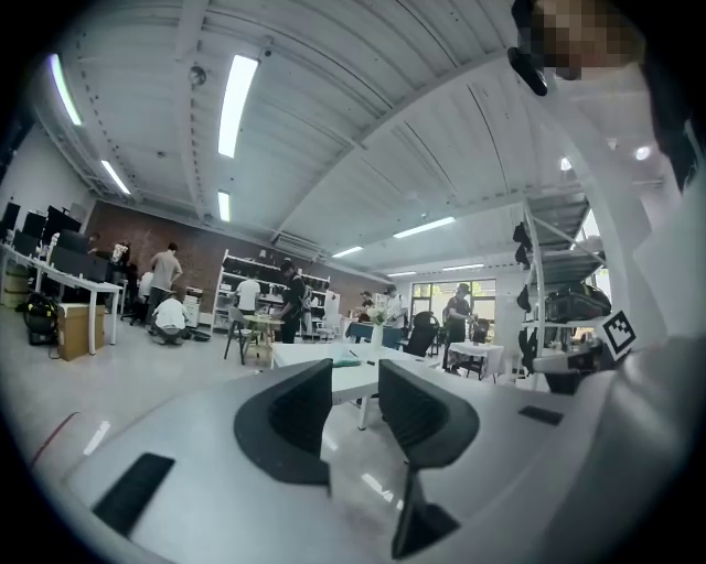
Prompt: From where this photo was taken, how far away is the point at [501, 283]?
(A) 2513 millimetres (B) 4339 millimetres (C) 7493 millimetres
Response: B

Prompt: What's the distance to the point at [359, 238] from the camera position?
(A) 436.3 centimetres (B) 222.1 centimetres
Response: A

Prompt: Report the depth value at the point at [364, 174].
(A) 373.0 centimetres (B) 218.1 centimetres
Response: B

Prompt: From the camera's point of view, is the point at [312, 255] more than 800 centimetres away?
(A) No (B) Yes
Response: A

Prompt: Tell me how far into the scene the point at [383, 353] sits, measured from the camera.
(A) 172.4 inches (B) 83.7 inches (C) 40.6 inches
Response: C

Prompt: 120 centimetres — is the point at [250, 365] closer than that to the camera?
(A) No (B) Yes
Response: A

